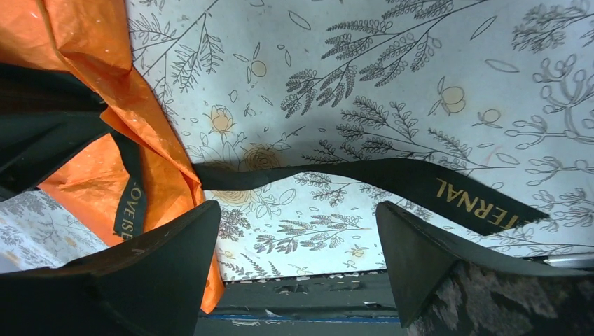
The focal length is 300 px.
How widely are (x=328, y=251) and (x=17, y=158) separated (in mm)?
210

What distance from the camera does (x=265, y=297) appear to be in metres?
0.312

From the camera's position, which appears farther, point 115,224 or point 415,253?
point 115,224

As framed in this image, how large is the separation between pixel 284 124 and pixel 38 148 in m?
0.155

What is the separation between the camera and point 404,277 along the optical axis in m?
0.112

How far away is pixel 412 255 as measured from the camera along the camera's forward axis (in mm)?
104

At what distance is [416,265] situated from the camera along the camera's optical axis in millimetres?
101

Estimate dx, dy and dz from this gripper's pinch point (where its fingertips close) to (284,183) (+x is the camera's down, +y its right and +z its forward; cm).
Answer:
(-1.0, -1.0, 6.0)

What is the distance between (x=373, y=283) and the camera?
240mm

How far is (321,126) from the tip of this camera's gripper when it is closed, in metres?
0.052

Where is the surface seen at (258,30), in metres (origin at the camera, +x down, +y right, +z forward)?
(-0.072, -0.021, 0.153)

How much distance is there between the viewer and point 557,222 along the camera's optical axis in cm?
16.0

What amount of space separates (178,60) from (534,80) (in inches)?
7.15

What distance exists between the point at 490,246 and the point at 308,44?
0.524 ft

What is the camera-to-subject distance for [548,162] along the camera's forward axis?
14.3 cm

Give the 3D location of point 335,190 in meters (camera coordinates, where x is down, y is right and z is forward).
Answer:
(0.012, 0.023, 0.198)

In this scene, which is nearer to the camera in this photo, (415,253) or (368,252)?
(415,253)

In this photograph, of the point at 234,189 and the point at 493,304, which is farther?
the point at 234,189

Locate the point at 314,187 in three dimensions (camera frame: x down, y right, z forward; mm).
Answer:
(11, 10, 203)

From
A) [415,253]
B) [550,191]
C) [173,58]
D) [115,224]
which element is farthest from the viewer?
[115,224]

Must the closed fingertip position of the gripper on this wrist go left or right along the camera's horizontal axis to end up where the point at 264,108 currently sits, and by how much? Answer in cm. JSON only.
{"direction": "left", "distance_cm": 2.0}

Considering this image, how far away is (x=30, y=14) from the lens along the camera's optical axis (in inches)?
5.99

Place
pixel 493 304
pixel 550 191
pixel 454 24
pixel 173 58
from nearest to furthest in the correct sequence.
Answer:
1. pixel 493 304
2. pixel 454 24
3. pixel 550 191
4. pixel 173 58

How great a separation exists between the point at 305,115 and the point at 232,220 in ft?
0.406

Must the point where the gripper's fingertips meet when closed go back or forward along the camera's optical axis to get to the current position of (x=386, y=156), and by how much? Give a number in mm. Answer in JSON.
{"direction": "forward", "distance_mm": 22}

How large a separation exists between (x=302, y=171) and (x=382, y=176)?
50mm

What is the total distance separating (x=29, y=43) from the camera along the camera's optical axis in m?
0.164
